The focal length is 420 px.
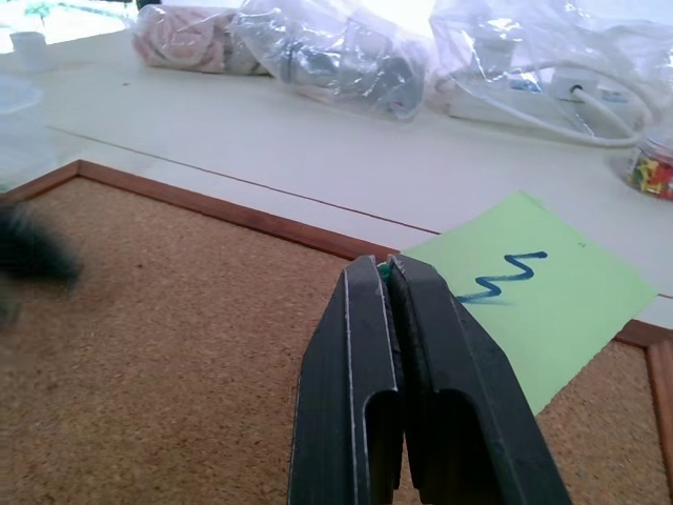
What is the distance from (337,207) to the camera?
0.288 m

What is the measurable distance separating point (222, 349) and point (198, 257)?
70mm

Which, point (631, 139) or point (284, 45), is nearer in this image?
point (631, 139)

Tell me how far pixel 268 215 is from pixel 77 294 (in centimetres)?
11.2

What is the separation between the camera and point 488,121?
414 mm

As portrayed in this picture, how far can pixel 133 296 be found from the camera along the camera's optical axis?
0.203 m

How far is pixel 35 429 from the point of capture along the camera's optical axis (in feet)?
0.483

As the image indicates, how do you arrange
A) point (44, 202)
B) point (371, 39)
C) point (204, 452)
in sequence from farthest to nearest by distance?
point (371, 39)
point (44, 202)
point (204, 452)

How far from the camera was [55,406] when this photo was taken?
6.09 inches

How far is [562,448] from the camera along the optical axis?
5.84 inches

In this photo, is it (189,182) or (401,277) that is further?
(189,182)

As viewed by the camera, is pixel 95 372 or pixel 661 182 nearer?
pixel 95 372

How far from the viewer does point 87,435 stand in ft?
0.481

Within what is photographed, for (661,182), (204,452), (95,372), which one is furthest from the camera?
(661,182)

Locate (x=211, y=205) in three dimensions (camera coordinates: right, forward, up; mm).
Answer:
(-77, 269, 30)

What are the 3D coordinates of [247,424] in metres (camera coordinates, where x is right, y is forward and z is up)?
(-0.031, 0.152, -0.064)

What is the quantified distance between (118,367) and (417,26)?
0.461 m

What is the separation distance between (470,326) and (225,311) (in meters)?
0.150

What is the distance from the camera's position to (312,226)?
0.250 metres

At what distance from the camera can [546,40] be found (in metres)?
0.379

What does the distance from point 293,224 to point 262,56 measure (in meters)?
0.332

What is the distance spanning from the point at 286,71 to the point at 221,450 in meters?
0.430

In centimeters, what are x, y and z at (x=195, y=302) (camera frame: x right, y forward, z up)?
(-6.6, 20.1, -2.4)
